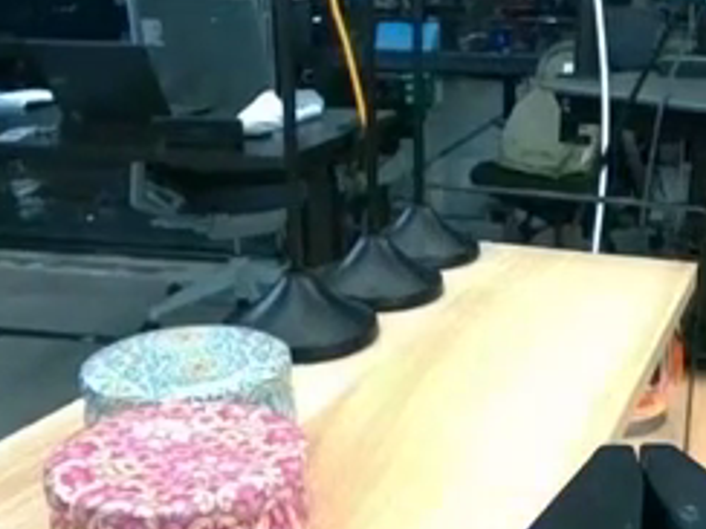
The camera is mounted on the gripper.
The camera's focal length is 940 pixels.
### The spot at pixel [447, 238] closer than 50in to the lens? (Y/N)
Y

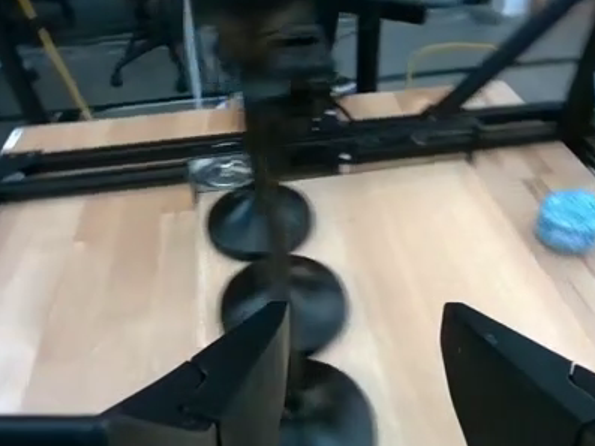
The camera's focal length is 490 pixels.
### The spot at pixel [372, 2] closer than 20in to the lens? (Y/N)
N

